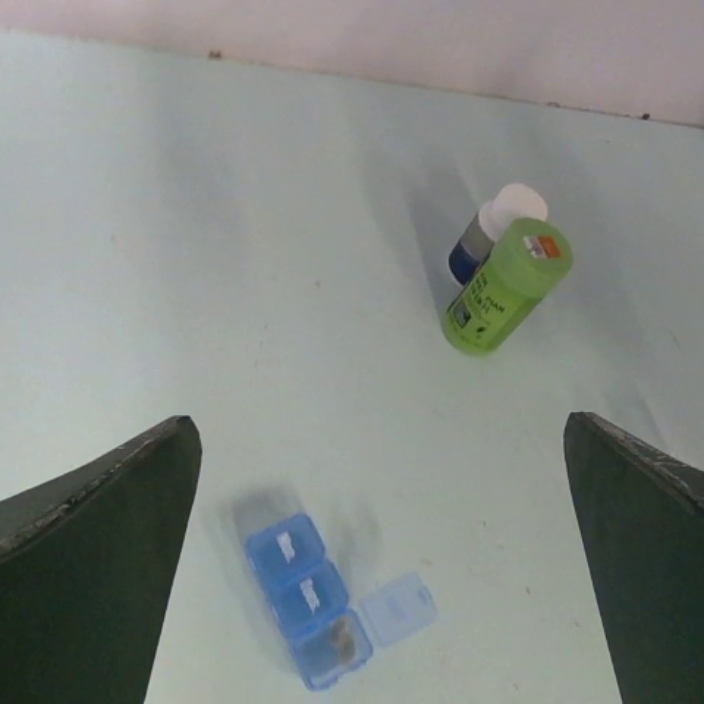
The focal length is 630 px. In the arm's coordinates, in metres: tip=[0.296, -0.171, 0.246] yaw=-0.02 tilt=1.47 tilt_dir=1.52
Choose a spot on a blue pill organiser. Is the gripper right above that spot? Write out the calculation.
Blue pill organiser: pixel (333, 637)
Where the gripper would land: (237, 625)
Error right in the picture ~ 0.049 m
Error up in the picture ~ -0.006 m
Picture right, in the arm's axes = (cos(yaw), sin(yaw)) = (cos(-0.02), sin(-0.02)) = (1.000, -0.020)
Picture up, in the arm's axes = (-sin(yaw), cos(yaw)) = (0.020, 1.000)
Move = error right * picture right + error up * picture up = 0.049 * (1.000, -0.020) + (-0.006) * (0.020, 1.000) = (0.049, -0.007) m
Goal = tip + move = (0.296, -0.171) + (0.049, -0.007) = (0.345, -0.178) m
Distance to move = sqrt(0.049**2 + (-0.007)**2) = 0.049 m
Lined up (within 0.02 m)? 0.049 >= 0.02, so no
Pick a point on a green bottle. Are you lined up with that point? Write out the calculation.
Green bottle: pixel (527, 264)
Where the gripper would land: (237, 625)
Error right in the picture ~ 0.142 m
Error up in the picture ~ 0.205 m
Picture right, in the arm's axes = (cos(yaw), sin(yaw)) = (cos(-0.02), sin(-0.02)) = (1.000, -0.020)
Picture up, in the arm's axes = (-sin(yaw), cos(yaw)) = (0.020, 1.000)
Move = error right * picture right + error up * picture up = 0.142 * (1.000, -0.020) + 0.205 * (0.020, 1.000) = (0.146, 0.202) m
Goal = tip + move = (0.296, -0.171) + (0.146, 0.202) = (0.442, 0.031) m
Distance to move = sqrt(0.146**2 + 0.202**2) = 0.249 m
Lined up (within 0.02 m)? 0.249 >= 0.02, so no
